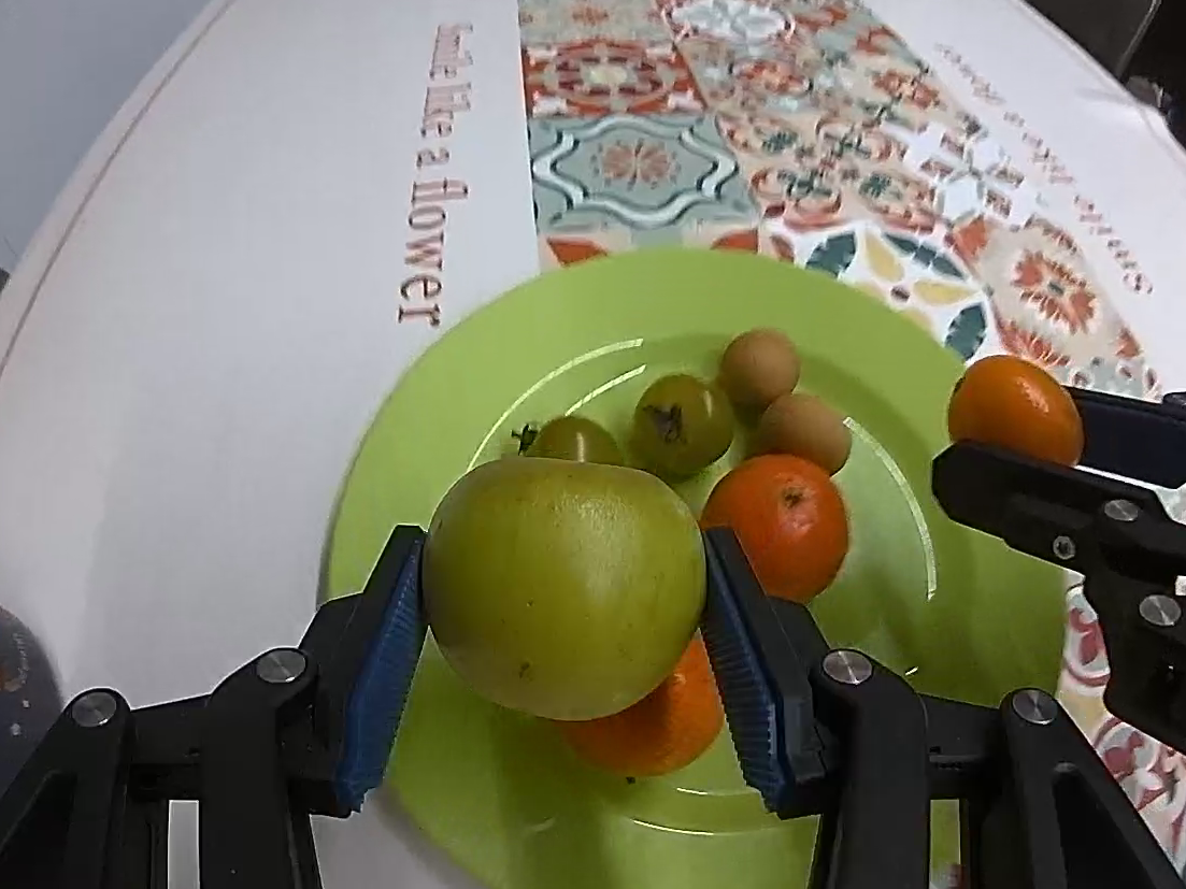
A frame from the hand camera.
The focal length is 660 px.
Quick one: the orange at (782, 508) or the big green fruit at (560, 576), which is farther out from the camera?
The orange
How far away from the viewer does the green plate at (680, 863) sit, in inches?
Roughly 4.8 in
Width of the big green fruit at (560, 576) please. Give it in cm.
Roughly 4.5 cm
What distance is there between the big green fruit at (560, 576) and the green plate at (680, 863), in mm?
Roughly 96 mm
